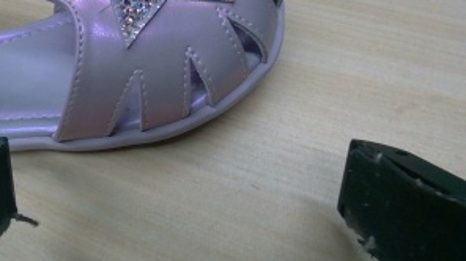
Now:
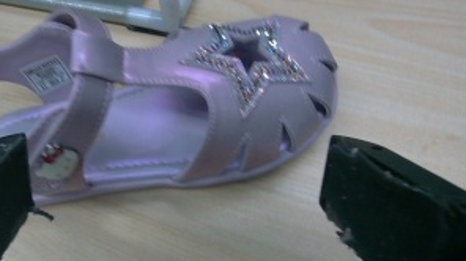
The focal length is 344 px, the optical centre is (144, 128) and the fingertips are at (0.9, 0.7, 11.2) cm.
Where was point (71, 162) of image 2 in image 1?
out of view
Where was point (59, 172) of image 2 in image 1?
out of view
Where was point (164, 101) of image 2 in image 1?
[61, 42]
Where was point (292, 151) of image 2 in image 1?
[212, 105]
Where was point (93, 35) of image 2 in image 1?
out of view
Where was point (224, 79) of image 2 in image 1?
out of view
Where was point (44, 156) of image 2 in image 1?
out of view
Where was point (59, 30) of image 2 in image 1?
out of view
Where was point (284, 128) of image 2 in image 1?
[192, 66]
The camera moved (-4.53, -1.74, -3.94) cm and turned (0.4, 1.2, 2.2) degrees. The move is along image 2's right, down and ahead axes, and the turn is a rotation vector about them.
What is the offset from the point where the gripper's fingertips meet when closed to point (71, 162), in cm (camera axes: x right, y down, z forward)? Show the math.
Match in image 1: out of view, so can't triangulate
Depth ≈ 12.6 cm
Right of the camera = (x - centre x) · depth / focal length = (71 - 144) · 12.6 / 344 = -2.7 cm
Down from the camera = (y - centre y) · depth / focal length = (162 - 128) · 12.6 / 344 = 1.2 cm
From the fingertips = (right, down, depth) - fingertips = (-2.7, 1.2, 12.6) - (0.9, 0.7, 11.2) = (-3.6, 0.5, 1.4) cm
Between the fingers? maybe
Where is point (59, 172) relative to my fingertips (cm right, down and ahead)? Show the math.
Match in image 1: out of view, so can't triangulate
Depth ≈ 12.6 cm
Right of the camera = (x - centre x) · depth / focal length = (59 - 144) · 12.6 / 344 = -3.1 cm
Down from the camera = (y - centre y) · depth / focal length = (172 - 128) · 12.6 / 344 = 1.6 cm
From the fingertips = (right, down, depth) - fingertips = (-3.1, 1.6, 12.6) - (0.9, 0.7, 11.2) = (-4.0, 0.9, 1.4) cm
Between the fingers? maybe
